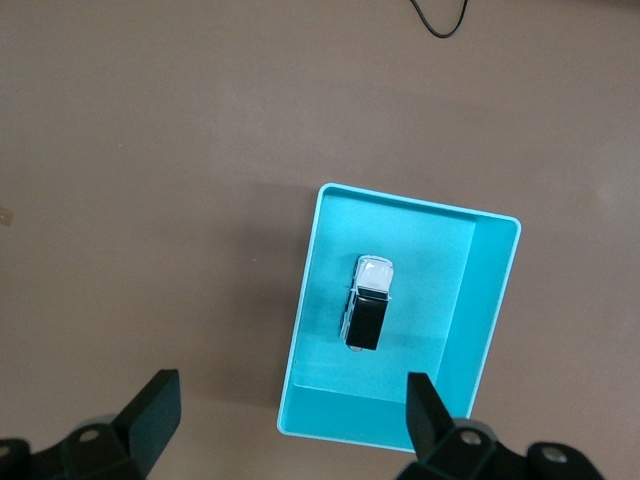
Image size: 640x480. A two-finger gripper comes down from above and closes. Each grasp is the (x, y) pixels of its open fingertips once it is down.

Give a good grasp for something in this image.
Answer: [[343, 295], [388, 306]]

